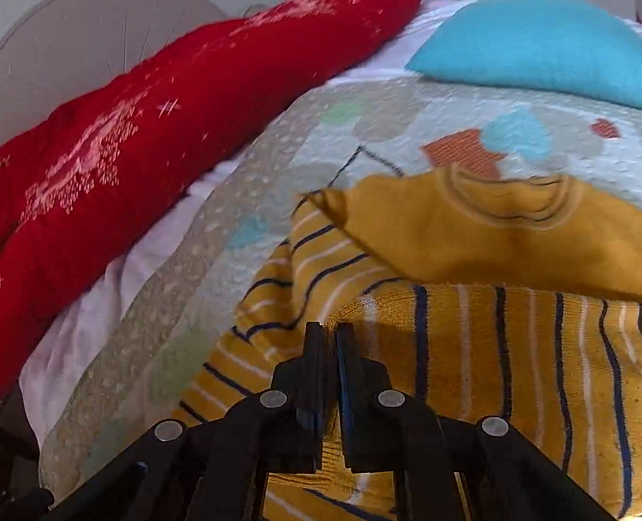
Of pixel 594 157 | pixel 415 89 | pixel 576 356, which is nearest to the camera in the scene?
pixel 576 356

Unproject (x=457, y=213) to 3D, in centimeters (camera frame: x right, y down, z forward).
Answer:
(12.2, -4.1, 28.1)

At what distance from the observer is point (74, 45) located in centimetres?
80.0

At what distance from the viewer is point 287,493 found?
0.18 meters

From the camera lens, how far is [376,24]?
2.068 feet

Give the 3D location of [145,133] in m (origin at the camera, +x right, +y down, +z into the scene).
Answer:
(-0.254, -0.180, 0.414)

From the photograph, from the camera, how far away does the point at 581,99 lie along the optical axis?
0.32m

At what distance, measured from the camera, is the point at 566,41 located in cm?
27.8

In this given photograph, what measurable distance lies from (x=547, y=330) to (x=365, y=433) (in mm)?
111

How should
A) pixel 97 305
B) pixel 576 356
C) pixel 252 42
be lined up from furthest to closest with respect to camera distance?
1. pixel 252 42
2. pixel 97 305
3. pixel 576 356

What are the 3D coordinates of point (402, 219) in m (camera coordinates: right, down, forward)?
(0.073, -0.037, 0.296)

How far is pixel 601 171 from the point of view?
24.8cm

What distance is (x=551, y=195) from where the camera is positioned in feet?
0.81

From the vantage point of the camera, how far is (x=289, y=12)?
60.1cm

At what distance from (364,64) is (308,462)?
0.78 m

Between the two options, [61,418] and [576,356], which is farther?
[61,418]

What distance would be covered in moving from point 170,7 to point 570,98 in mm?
1570

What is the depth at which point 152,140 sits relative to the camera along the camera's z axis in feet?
1.37

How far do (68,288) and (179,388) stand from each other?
28.5 centimetres

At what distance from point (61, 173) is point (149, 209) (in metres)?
0.20

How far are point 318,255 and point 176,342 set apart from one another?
171mm

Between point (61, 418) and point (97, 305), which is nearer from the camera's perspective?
point (61, 418)

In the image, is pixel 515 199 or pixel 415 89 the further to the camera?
pixel 415 89
